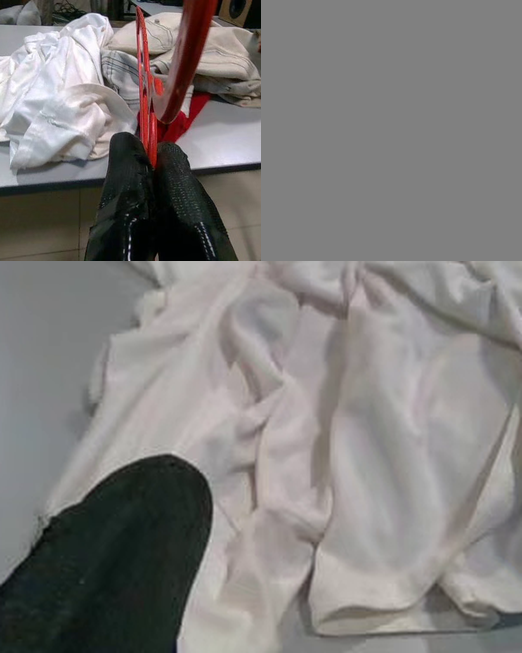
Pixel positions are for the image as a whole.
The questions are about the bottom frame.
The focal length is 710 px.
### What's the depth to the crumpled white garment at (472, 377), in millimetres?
Roughly 294 mm from the viewpoint.

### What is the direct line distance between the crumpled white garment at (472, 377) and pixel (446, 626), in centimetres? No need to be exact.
11 cm or so.

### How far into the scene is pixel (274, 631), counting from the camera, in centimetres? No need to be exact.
That's 24 cm.

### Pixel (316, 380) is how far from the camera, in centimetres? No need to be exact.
Roughly 34 cm from the viewpoint.

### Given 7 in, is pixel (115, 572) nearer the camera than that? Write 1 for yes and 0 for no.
1

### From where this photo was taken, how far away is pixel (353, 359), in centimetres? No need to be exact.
About 32 cm from the camera.

